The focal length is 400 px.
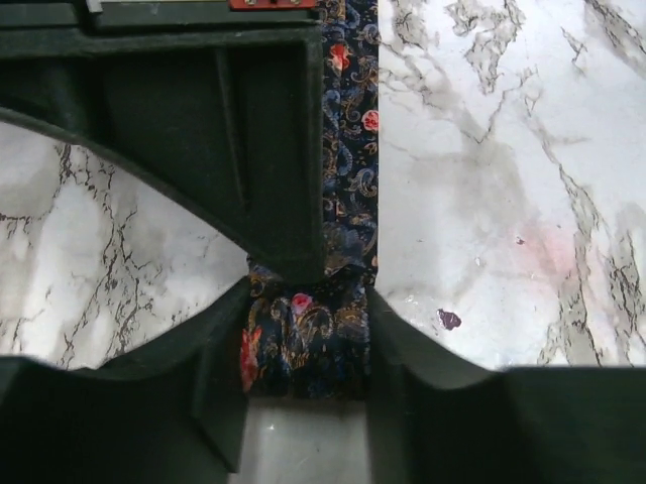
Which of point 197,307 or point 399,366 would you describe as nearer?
point 399,366

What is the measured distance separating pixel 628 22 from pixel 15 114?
0.992 ft

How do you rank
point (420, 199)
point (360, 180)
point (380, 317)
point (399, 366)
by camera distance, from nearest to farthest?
point (399, 366)
point (380, 317)
point (360, 180)
point (420, 199)

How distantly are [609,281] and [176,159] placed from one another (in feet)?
0.577

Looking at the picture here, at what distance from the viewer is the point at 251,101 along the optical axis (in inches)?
3.93

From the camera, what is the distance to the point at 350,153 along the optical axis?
5.69 inches

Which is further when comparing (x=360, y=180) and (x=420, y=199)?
(x=420, y=199)

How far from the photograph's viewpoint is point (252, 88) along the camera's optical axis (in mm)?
98

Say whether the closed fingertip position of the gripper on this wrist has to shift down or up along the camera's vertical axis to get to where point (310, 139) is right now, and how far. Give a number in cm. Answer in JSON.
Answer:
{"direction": "up", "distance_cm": 4.7}

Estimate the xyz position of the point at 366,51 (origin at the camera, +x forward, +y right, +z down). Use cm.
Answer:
(15.7, 1.6, -7.8)

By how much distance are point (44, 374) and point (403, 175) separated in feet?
0.526

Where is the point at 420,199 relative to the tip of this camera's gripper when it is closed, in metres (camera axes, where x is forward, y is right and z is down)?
(0.025, 0.048, -0.040)

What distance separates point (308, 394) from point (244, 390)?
0.083 ft

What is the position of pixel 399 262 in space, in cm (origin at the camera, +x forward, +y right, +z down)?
(16.2, 3.0, 0.6)

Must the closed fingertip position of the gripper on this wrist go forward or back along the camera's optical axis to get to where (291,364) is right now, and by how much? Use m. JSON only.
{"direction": "back", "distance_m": 0.032}

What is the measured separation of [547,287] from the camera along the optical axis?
0.163 metres

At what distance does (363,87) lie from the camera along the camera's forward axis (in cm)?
15.2

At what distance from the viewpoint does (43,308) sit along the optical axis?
145mm

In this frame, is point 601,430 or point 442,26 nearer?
point 601,430

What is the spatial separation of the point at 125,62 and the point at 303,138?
0.148ft

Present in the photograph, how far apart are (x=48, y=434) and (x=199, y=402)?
0.035 metres

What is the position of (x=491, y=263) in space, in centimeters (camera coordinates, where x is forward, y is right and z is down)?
(16.5, 6.9, 0.7)

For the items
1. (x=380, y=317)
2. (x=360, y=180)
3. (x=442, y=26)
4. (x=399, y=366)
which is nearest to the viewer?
(x=399, y=366)

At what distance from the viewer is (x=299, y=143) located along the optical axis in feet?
0.354

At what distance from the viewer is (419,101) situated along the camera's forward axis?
195mm

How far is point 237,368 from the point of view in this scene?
0.307ft

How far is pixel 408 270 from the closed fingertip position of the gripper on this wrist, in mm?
43
